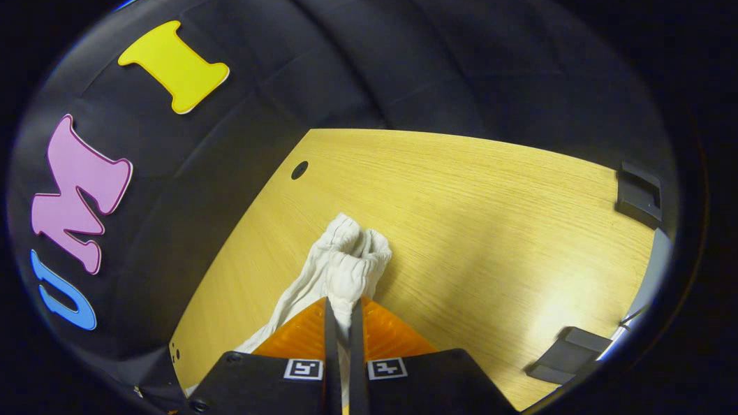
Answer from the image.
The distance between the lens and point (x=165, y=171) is 35 centimeters.
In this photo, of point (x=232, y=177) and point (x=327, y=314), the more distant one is point (x=232, y=177).
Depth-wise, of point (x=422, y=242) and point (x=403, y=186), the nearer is point (x=422, y=242).
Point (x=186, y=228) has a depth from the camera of 42 centimeters.
